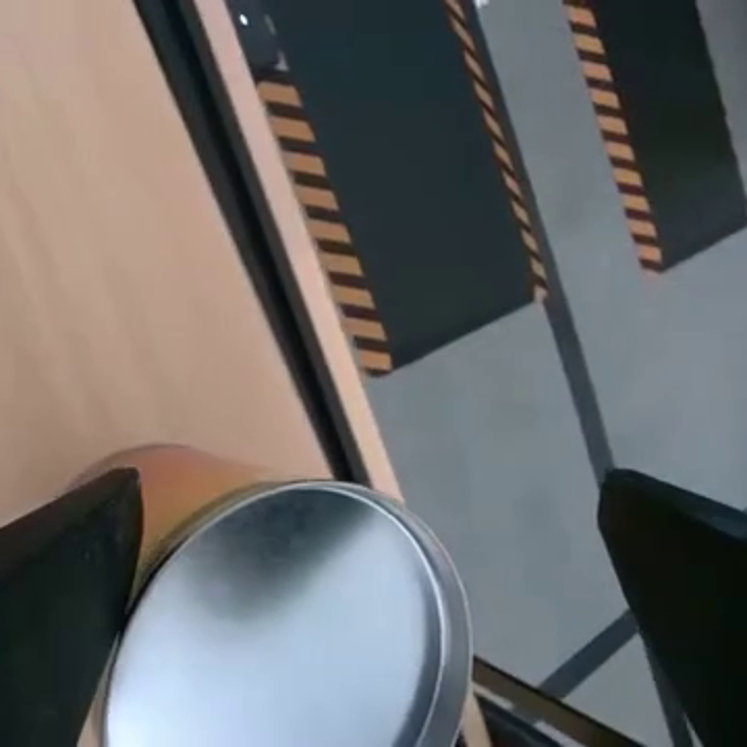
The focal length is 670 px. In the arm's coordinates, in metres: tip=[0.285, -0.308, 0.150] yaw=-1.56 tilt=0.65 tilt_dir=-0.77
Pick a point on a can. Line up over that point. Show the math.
Can: at (283, 613)
Spot straight below the gripper: (316, 481)
Offset right in the image ≈ -0.005 m
Offset up in the image ≈ -0.025 m
Image right, in the arm's axes = (cos(yaw), sin(yaw)) = (cos(-1.56), sin(-1.56)) = (0.011, -1.000)
Image up, in the arm's axes = (-sin(yaw), cos(yaw)) = (1.000, 0.011)
Move = offset right · image right + offset up · image up = -0.005 · (0.011, -1.000) + (-0.025) · (1.000, 0.011) = (-0.025, 0.005) m
Goal = tip + move = (0.285, -0.308) + (-0.025, 0.005) = (0.260, -0.303) m
Distance to move = √((-0.025)² + 0.005²) = 0.025 m
Lined up before the move (within 0.02 m)? 0.025 ≥ 0.02, so no
